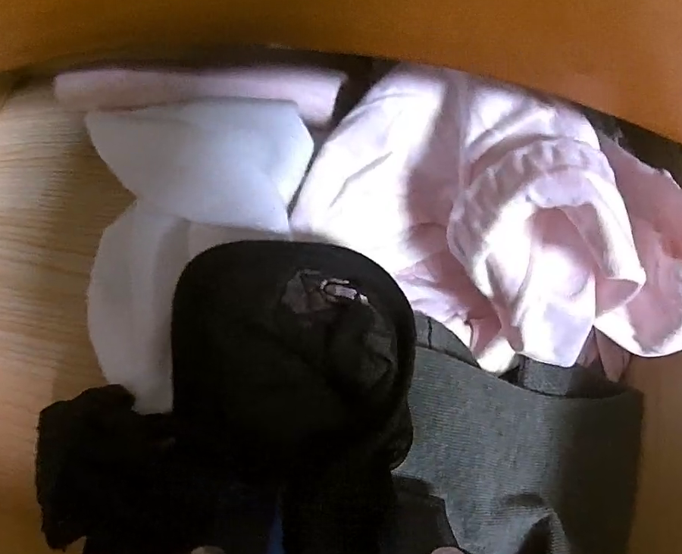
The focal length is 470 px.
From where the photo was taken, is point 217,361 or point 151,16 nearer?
point 151,16

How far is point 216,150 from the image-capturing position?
12.0 centimetres

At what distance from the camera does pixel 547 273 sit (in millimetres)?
109

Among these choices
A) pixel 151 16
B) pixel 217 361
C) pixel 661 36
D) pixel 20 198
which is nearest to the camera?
pixel 661 36

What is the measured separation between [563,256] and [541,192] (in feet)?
0.061

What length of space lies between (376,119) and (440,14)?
0.045m

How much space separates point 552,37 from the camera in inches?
2.99

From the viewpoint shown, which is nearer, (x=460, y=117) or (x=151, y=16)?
(x=151, y=16)

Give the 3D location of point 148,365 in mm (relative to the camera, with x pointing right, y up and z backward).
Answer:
(-59, -26, -133)

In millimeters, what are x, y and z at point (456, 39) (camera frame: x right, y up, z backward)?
(23, 49, -84)

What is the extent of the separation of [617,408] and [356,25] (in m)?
0.143

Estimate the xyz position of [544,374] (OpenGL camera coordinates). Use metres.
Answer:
(0.066, -0.030, -0.138)

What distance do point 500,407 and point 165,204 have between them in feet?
0.372

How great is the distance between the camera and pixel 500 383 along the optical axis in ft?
0.420

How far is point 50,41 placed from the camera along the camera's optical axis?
0.091 m

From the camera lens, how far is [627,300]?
106 millimetres

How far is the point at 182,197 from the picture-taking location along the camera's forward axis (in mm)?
125

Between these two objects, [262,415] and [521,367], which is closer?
[262,415]

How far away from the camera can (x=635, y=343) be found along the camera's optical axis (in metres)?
0.116

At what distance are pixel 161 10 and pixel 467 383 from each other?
4.77 inches

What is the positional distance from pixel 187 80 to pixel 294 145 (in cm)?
3.6

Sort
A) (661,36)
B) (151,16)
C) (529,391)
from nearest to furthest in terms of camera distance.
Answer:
(661,36) → (151,16) → (529,391)

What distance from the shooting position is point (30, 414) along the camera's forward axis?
0.155 meters
